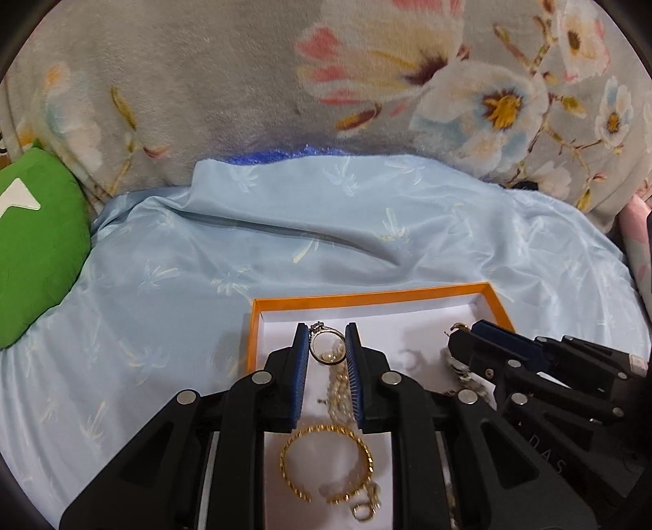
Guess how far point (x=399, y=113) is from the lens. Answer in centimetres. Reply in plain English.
Along the camera's viewing axis, point (x=399, y=113) is 24.8 centimetres out.
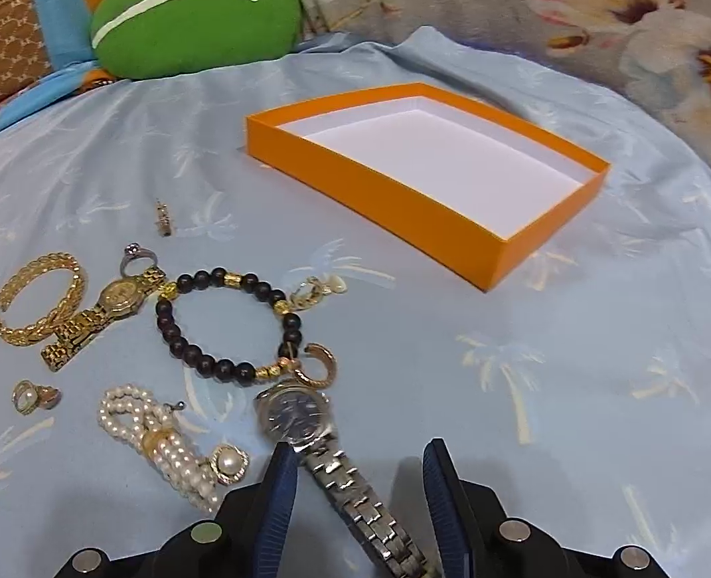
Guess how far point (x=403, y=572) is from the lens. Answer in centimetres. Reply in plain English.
Along the camera's viewing axis, point (x=403, y=572) is 9.4 centimetres out.
